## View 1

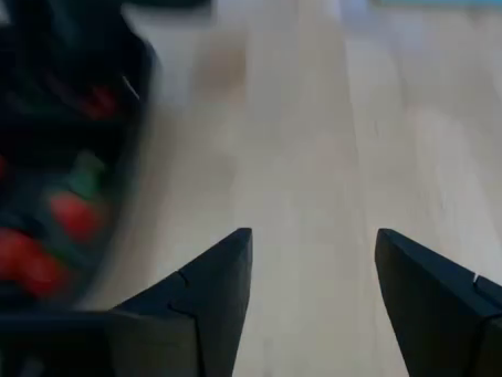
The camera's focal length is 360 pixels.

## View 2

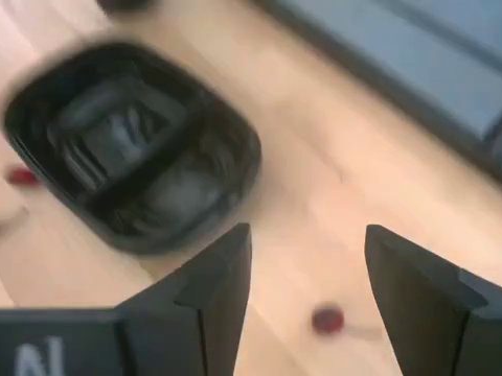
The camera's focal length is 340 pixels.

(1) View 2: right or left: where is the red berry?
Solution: right
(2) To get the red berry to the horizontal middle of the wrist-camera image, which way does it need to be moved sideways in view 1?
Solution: right
